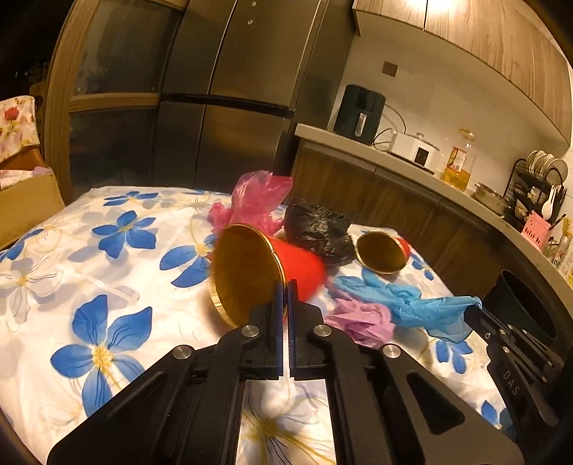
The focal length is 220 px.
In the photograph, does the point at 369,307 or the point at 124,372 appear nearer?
the point at 124,372

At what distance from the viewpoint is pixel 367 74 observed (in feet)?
3.349

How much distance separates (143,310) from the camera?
0.147 meters

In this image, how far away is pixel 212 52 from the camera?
2.107 ft

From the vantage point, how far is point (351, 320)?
177mm

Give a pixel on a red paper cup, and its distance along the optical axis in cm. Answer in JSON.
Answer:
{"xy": [261, 267], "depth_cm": 16.1}

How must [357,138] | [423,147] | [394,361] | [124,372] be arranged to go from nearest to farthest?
1. [394,361]
2. [124,372]
3. [423,147]
4. [357,138]

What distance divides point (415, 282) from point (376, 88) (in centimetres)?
124.3

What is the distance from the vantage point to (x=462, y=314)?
14.6 cm

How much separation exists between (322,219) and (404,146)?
907mm

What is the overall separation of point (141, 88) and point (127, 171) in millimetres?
462

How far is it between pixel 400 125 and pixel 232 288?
4.431 ft

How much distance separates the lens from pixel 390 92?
101.7cm

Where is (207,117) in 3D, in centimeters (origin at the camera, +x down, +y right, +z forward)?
(-47.7, -31.8, 77.4)

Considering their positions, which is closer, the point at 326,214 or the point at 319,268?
the point at 319,268

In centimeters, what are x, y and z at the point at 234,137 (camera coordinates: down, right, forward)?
(-36.8, -19.1, 77.0)

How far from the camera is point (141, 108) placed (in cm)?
81.2

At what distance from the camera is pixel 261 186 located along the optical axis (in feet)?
0.797
